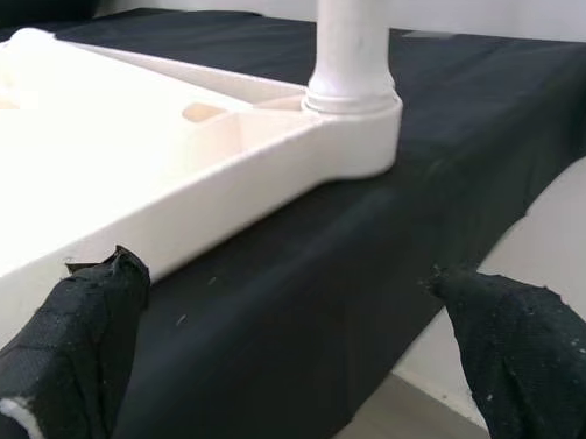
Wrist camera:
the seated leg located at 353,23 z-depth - 0.220 metres
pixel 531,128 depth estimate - 0.388 metres
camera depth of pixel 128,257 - 0.093 metres
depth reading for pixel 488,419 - 0.087 metres
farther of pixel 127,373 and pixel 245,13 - pixel 245,13
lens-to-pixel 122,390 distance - 0.082 metres
